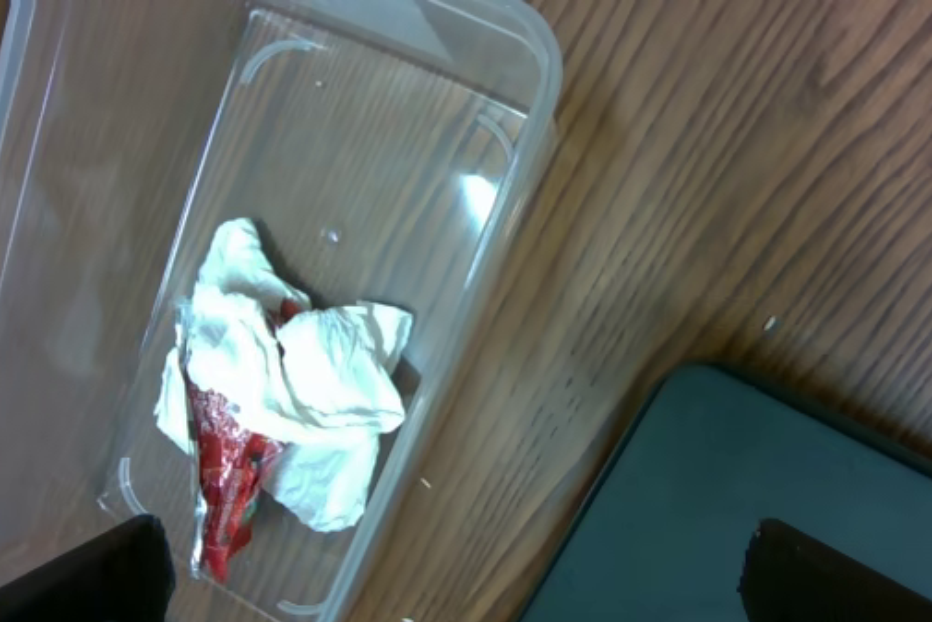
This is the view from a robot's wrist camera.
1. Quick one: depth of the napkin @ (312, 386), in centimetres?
25.9 cm
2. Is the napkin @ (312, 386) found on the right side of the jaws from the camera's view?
no
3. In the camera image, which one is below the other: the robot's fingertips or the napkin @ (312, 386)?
the robot's fingertips
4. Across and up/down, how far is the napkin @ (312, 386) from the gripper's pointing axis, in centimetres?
left: 6.2 cm, down: 5.9 cm
